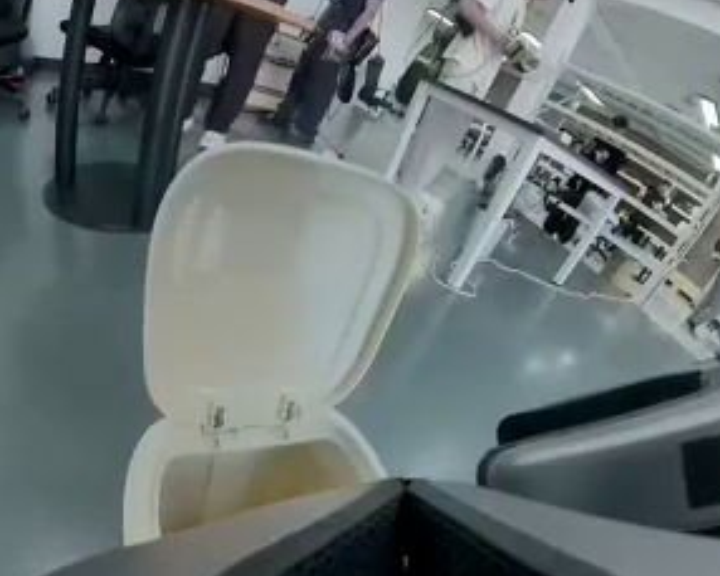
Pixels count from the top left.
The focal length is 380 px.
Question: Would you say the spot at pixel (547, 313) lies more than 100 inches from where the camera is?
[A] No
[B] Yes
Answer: [A]

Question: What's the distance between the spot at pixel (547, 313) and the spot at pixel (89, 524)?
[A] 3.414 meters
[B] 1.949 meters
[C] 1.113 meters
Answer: [B]

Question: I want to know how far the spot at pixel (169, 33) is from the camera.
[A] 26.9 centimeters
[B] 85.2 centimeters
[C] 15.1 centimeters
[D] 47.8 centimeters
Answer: [B]

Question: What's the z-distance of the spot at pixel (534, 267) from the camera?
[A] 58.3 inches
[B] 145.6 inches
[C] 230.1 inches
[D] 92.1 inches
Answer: [D]

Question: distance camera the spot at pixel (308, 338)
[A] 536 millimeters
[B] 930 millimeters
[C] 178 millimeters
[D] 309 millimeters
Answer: [D]

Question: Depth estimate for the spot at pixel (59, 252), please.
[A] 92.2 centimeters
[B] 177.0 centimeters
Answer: [A]

